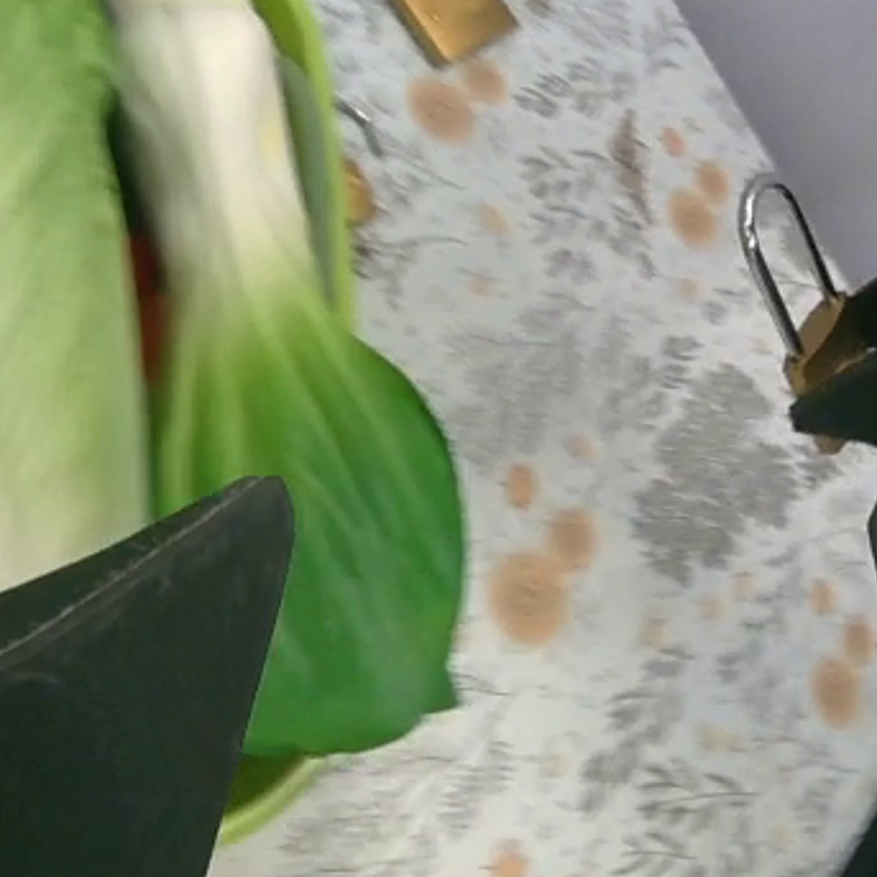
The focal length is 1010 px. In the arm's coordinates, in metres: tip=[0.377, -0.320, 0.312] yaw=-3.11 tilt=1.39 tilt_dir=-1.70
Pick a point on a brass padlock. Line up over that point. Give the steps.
Brass padlock: pixel (824, 346)
Spot straight below the gripper: (60, 708)
Offset right in the picture ≈ 0.215 m
Offset up in the picture ≈ 0.144 m
Picture right, in the arm's axes = (cos(yaw), sin(yaw)) = (cos(-3.11), sin(-3.11)) = (-1.000, -0.032)
Picture up, in the arm's axes = (-sin(yaw), cos(yaw)) = (0.032, -1.000)
Move = offset right × picture right + offset up × picture up = 0.215 × (-1.000, -0.032) + 0.144 × (0.032, -1.000) = (-0.210, -0.151) m
Goal = tip + move = (0.377, -0.320) + (-0.210, -0.151) = (0.167, -0.471) m
Distance to move = √((-0.210)² + (-0.151)²) = 0.259 m
Lined up to begin with (within 0.02 m)? 0.259 ≥ 0.02, so no
